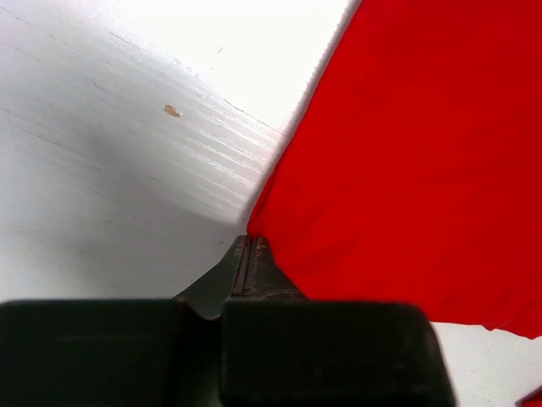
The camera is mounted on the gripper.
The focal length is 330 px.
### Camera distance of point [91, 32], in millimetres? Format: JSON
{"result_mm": 115}

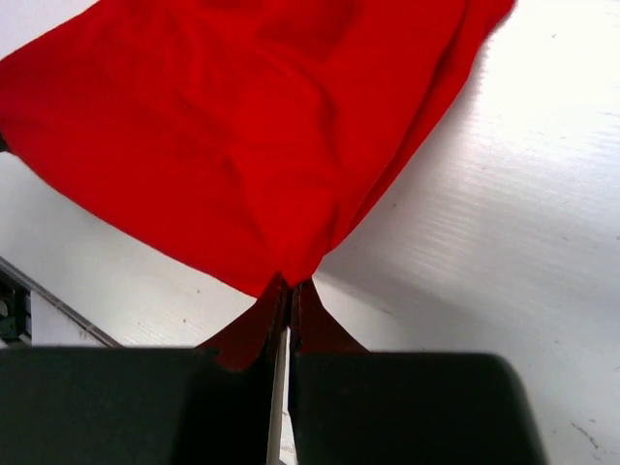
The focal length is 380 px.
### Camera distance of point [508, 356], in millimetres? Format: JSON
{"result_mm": 198}

